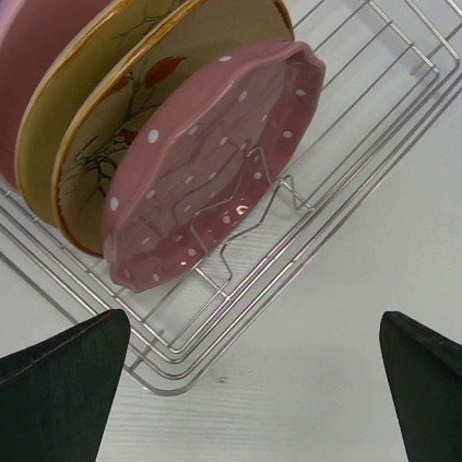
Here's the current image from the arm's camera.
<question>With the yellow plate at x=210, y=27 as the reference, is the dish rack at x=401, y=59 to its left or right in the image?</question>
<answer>Right</answer>
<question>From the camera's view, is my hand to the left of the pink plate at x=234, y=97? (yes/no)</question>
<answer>No</answer>
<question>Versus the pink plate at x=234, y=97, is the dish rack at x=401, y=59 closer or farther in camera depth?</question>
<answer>Farther</answer>
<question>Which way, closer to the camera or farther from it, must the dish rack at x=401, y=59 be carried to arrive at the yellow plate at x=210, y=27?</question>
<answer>Closer</answer>
